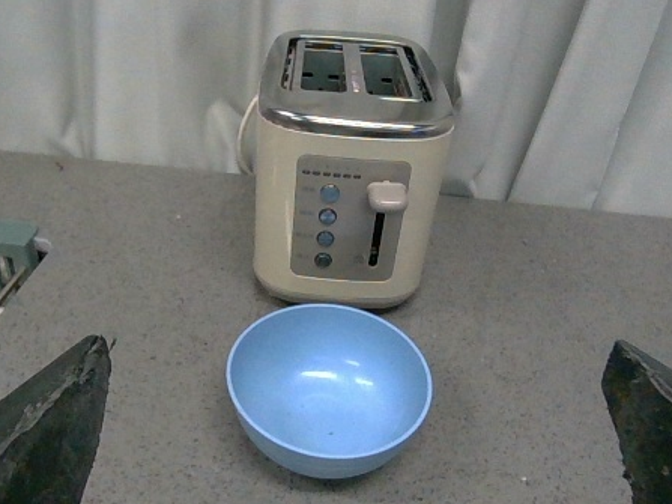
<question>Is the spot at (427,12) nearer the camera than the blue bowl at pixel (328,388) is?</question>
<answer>no</answer>
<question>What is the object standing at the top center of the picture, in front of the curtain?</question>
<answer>A cream and silver toaster</answer>
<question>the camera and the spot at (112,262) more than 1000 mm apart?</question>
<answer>no</answer>
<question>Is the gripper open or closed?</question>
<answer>It is open.</answer>
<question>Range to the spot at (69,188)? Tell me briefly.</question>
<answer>The depth is 677 mm.</answer>
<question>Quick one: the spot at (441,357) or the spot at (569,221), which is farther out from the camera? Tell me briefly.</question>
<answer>The more distant is the spot at (569,221).</answer>
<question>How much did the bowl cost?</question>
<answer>The photo doesn't show what the bowl cost, so I can't tell.</answer>
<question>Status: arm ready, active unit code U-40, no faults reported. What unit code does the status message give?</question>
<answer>The status message gives the unit code U-40.</answer>
